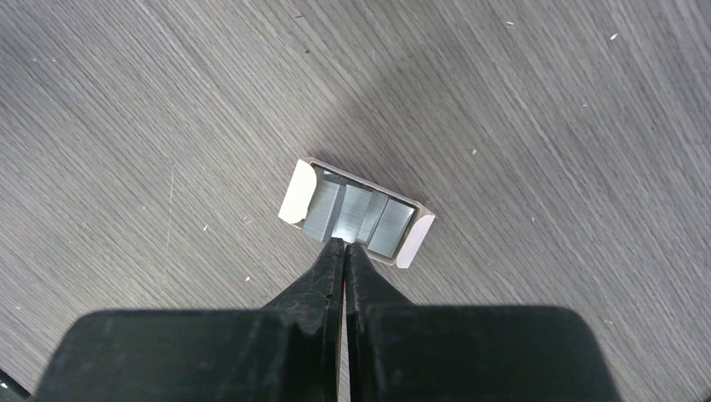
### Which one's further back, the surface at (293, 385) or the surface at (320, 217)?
the surface at (320, 217)

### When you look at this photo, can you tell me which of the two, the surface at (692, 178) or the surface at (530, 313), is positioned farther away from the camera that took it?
the surface at (692, 178)

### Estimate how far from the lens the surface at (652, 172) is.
roughly 16.3 centimetres

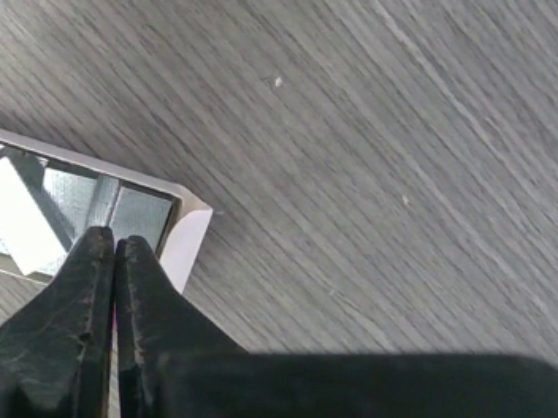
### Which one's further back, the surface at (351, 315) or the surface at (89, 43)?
the surface at (351, 315)

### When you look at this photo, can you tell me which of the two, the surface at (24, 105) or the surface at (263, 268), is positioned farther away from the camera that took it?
the surface at (263, 268)

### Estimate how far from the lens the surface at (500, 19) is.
roughly 17.0 centimetres

